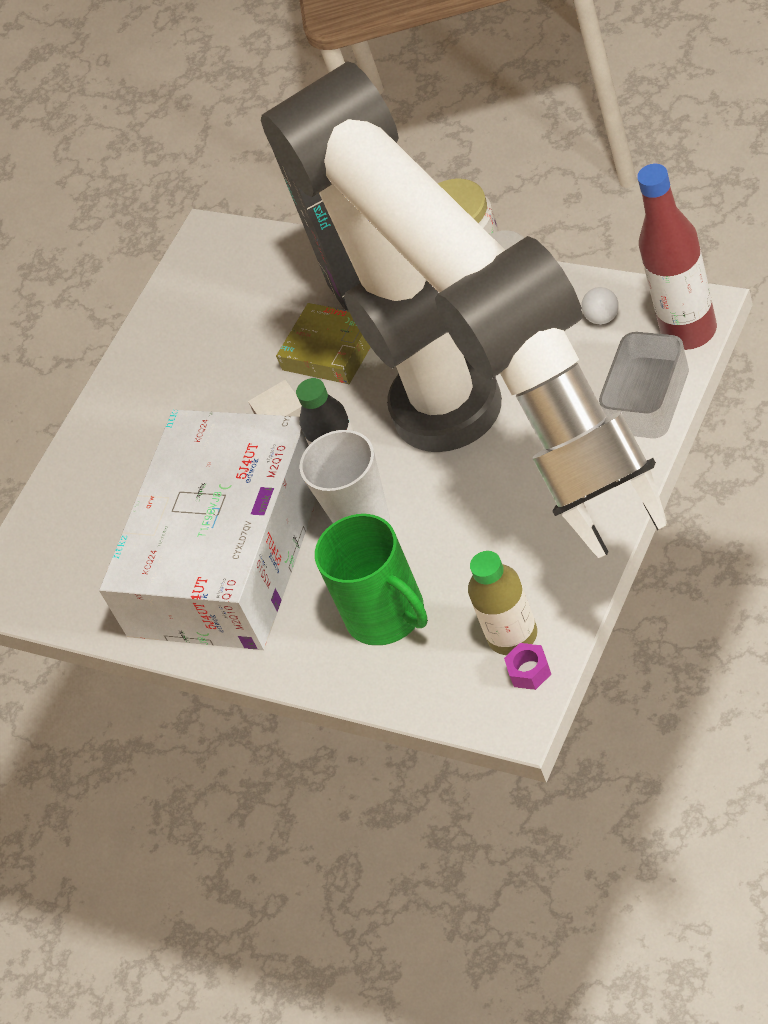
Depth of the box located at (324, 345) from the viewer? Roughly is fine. 2.6 m.
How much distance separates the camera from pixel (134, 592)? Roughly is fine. 2.3 m.
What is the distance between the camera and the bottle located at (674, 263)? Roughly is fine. 2.3 m.
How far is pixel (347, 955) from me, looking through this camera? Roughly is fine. 3.0 m.
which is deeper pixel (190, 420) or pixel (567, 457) Pixel (190, 420).
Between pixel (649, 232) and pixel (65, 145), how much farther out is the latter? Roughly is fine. 1.8 m.
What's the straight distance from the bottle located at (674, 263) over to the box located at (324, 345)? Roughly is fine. 0.4 m.
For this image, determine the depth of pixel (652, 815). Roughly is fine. 3.0 m.
